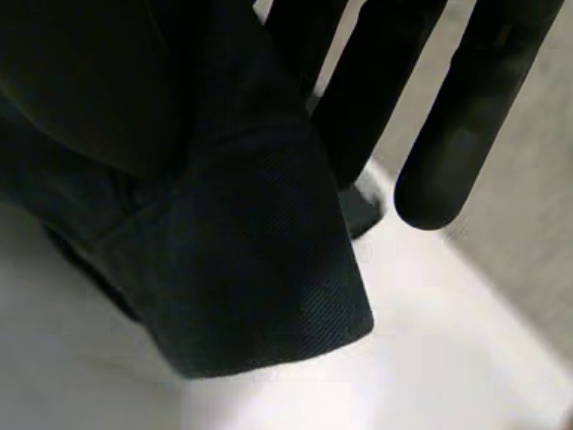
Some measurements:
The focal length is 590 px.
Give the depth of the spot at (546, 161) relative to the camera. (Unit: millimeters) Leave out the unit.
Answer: 620
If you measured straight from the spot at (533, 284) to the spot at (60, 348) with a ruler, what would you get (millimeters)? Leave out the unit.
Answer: 566
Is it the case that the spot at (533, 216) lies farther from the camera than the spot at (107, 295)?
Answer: yes
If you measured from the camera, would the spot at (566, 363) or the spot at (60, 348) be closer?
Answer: spot at (60, 348)
